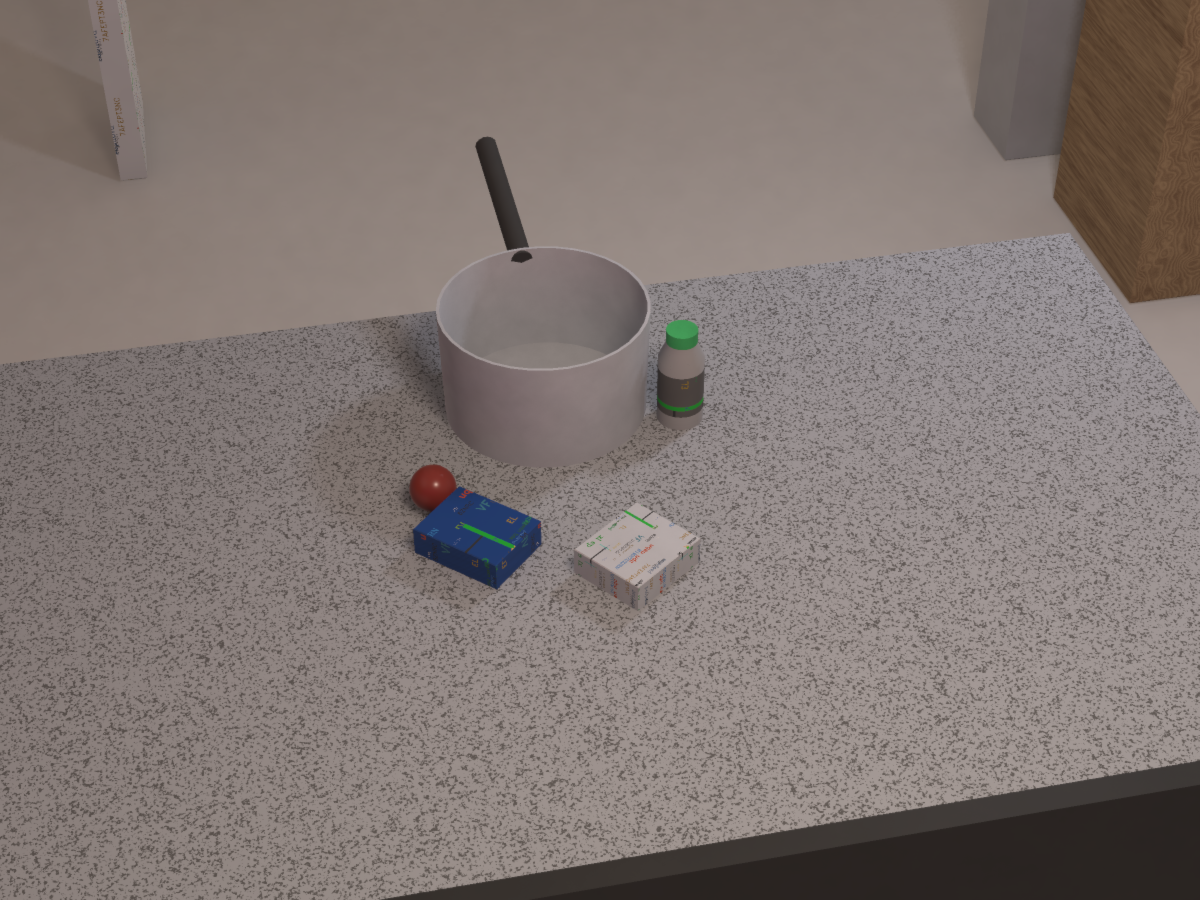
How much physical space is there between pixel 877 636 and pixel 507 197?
0.60 metres

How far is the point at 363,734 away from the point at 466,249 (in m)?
1.76

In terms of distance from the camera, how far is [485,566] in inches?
66.96

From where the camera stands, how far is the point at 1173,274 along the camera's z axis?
3.10 meters

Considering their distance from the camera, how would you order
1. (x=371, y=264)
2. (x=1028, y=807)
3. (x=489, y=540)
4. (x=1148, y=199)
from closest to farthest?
(x=1028, y=807)
(x=489, y=540)
(x=1148, y=199)
(x=371, y=264)

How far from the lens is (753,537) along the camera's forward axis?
176.2cm

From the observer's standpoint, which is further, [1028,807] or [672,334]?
[672,334]

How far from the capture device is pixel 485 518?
1739mm

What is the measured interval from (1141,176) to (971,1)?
1.03m

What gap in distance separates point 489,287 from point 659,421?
0.697 ft

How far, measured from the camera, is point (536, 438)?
1815 millimetres

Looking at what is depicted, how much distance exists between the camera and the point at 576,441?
71.82 inches

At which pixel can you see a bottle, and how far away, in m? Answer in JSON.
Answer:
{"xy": [680, 377], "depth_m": 1.841}

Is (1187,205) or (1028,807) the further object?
(1187,205)

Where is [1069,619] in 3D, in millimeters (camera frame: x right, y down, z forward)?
(399, 144, 1681)

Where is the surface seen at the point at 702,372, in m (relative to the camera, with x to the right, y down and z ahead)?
(0.096, -0.073, 1.852)

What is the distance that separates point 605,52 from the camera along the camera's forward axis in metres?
3.77

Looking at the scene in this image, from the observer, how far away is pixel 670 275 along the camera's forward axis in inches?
125.63
